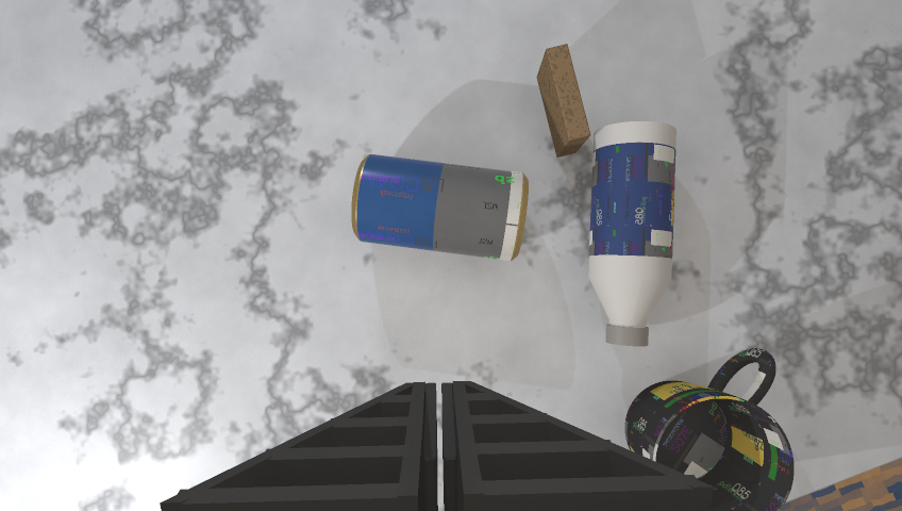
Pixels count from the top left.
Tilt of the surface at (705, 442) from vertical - 90 degrees
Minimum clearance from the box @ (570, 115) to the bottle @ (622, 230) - 8 mm
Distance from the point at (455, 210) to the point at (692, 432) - 252 mm
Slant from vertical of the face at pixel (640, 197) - 85 degrees
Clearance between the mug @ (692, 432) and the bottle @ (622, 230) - 34 mm
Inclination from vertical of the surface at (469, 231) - 57 degrees
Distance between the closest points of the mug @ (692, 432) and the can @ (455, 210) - 142 mm
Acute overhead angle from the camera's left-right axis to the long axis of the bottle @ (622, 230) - 87 degrees
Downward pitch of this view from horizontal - 87 degrees
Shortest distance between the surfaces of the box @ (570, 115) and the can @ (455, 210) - 37 mm
